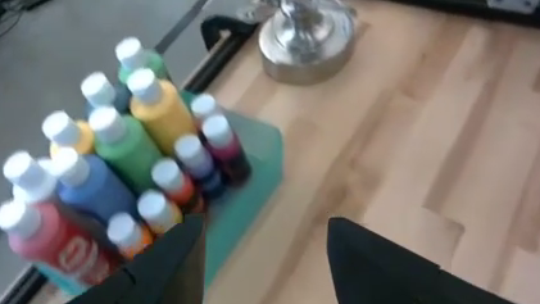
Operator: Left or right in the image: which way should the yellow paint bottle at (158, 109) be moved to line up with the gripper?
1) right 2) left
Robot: 1) right
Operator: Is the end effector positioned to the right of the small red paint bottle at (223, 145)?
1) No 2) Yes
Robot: 2) Yes
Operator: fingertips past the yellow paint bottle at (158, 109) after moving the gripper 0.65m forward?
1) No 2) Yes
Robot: 2) Yes
